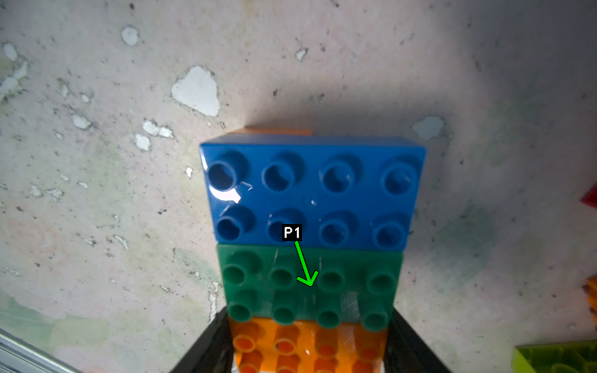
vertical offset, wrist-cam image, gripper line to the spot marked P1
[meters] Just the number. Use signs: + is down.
-0.027
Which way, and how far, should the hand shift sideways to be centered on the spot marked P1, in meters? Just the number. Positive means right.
0.003
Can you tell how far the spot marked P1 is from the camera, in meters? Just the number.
0.075
